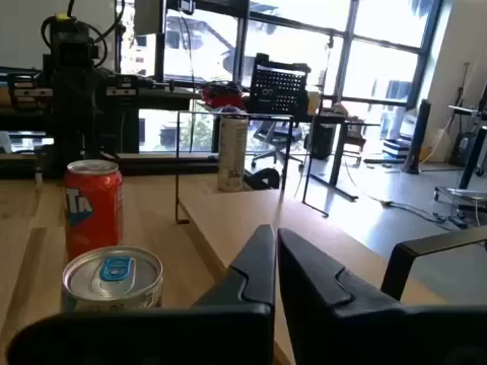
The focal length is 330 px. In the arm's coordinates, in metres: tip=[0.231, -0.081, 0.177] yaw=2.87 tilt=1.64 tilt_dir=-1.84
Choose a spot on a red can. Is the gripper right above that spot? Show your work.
Red can: at (93, 176)
Going straight down, the gripper lands: below the picture
Offset right in the picture ≈ -0.172 m
Offset up in the picture ≈ 0.238 m
Picture right, in the arm's axes = (cos(yaw), sin(yaw)) = (cos(2.87), sin(2.87)) = (-0.963, 0.268)
Picture up, in the arm's axes = (-sin(yaw), cos(yaw)) = (-0.268, -0.963)
Move = offset right × picture right + offset up × picture up = -0.172 × (-0.963, 0.268) + 0.238 × (-0.268, -0.963) = (0.102, -0.275) m
Target = tip + move = (0.231, -0.081) + (0.102, -0.275) = (0.333, -0.356) m
Length of the move = √(0.102² + (-0.275)²) = 0.293 m
Lined up (within 0.02 m)? 0.293 ≥ 0.02, so no
